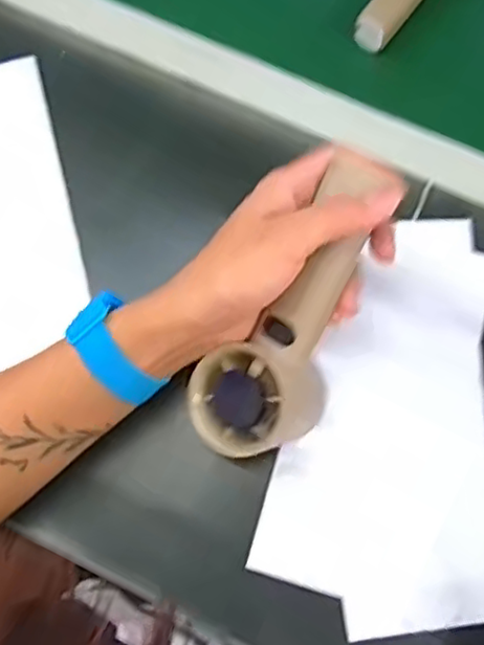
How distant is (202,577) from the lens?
16.22 inches

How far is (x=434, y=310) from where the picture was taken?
0.437m

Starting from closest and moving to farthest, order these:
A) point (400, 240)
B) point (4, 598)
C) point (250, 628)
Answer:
point (4, 598)
point (250, 628)
point (400, 240)

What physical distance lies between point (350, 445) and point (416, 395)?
51mm

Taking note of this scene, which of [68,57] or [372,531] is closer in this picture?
[372,531]

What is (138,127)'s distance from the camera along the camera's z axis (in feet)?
1.572

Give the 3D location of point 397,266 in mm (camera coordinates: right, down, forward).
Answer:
(99, -36, 441)

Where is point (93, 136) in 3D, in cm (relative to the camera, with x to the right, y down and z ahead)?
(-10.3, -13.0, 47.7)

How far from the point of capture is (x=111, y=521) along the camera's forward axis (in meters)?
0.420

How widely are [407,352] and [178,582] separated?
0.194m

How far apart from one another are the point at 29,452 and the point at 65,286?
0.411ft

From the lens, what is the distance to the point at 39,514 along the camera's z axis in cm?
41.1

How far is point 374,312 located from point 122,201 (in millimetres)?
192

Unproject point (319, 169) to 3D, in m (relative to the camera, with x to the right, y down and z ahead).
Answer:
(0.039, -0.077, 0.346)

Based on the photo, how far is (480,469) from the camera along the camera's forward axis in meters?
0.412

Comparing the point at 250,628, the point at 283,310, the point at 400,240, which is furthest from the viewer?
the point at 400,240

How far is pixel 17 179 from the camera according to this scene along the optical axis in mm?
431

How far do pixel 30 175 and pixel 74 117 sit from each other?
6.3 cm

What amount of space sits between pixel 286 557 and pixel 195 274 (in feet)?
0.610

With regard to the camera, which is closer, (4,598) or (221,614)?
(4,598)

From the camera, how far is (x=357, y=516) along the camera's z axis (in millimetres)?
418

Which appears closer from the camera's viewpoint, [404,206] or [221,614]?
[221,614]

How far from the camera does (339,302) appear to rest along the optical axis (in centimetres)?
35.9
